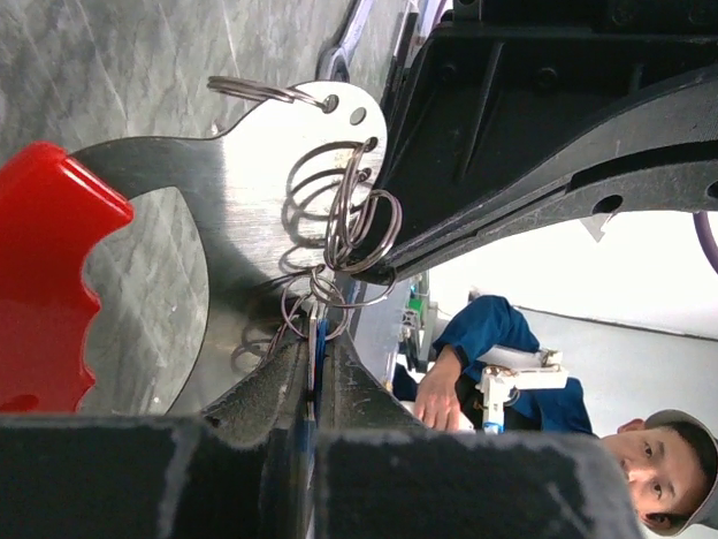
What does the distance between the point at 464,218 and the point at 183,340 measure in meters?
0.131

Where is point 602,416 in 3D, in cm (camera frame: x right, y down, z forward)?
(109.0, 65.8, 224.5)

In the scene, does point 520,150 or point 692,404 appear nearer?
point 520,150

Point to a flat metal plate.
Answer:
(247,189)

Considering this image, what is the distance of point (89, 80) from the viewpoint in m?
0.136

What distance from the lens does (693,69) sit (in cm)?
13.5

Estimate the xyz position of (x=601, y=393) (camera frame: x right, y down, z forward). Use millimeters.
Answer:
(1107, 566, 2293)

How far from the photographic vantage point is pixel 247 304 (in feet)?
0.457

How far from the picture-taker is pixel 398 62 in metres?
0.519

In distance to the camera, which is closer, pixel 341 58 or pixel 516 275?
pixel 341 58

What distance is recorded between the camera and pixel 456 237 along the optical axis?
0.448 ft

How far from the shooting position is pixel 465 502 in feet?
0.102

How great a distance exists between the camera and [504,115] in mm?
150

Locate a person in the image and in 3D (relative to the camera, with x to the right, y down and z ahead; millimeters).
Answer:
[572,405], at (503, 322, 1182)

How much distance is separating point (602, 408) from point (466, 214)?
8.086 feet

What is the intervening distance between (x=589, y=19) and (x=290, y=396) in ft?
0.463

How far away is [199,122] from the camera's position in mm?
191

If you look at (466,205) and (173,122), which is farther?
(173,122)

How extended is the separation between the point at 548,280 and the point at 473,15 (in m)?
2.226
